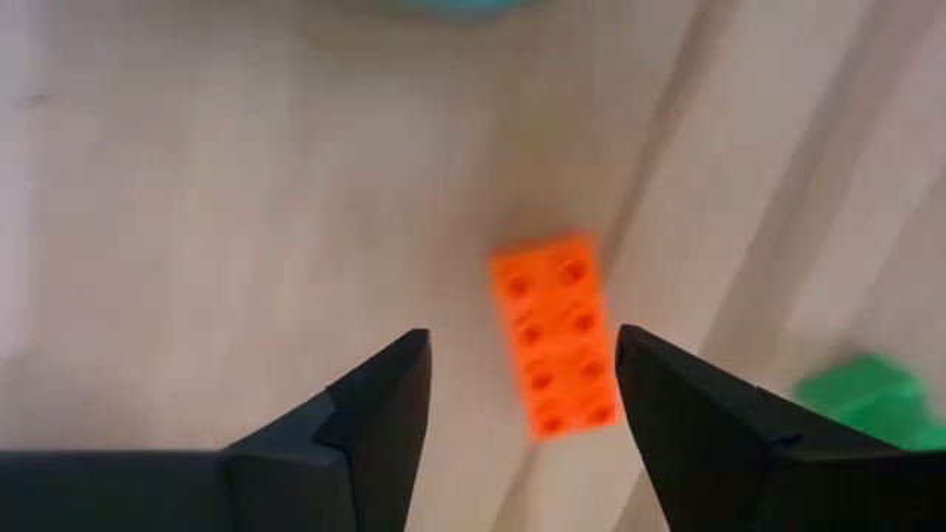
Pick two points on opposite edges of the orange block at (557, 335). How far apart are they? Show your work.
True size ≈ 2.9 cm
Endpoints: (510, 345), (606, 326)
Size in pixels = sqrt((606 - 510)^2 + (345 - 326)^2) = 98 px
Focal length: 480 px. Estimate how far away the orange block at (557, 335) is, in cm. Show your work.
Depth = focal length * true size / size in pixels = 480 * 2.9 / 98 = 14.2 cm
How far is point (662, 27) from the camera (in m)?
0.143
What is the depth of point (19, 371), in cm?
17.2
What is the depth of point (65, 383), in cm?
17.3
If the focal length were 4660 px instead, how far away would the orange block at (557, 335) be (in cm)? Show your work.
Depth = focal length * true size / size in pixels = 4660 * 2.9 / 98 = 137.9 cm
